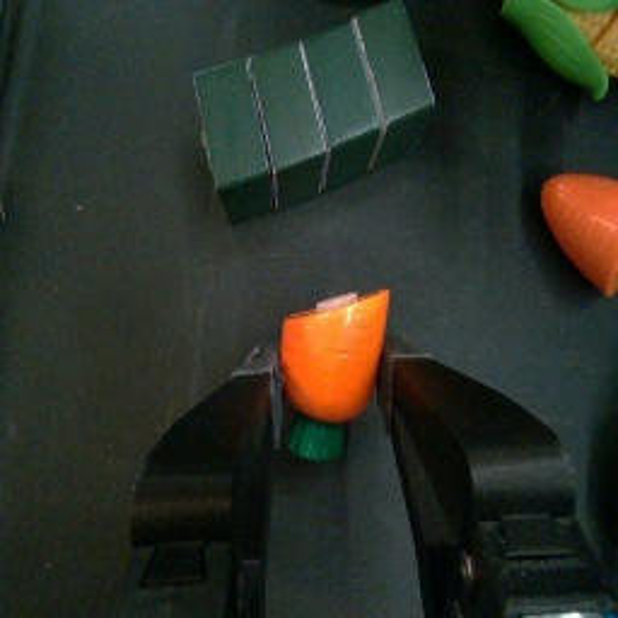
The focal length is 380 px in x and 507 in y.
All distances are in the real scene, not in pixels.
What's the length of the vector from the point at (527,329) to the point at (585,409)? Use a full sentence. The straight-line distance between the point at (527,329) and the point at (585,409) is 4.0 cm.
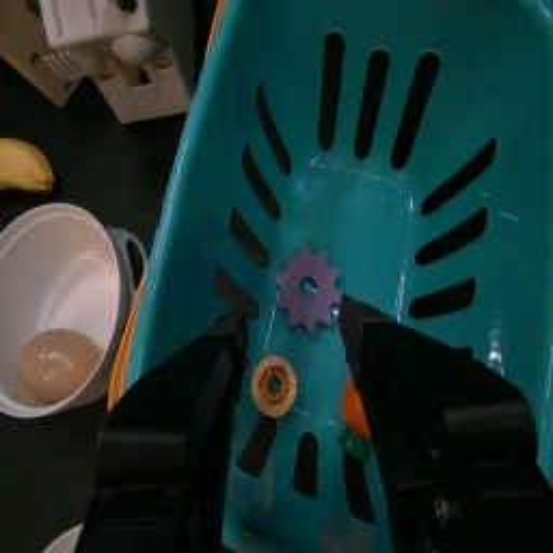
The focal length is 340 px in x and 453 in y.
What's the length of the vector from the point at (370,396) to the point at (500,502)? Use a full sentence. The straight-line distance between the point at (370,396) and the point at (500,502) is 5.3 cm.
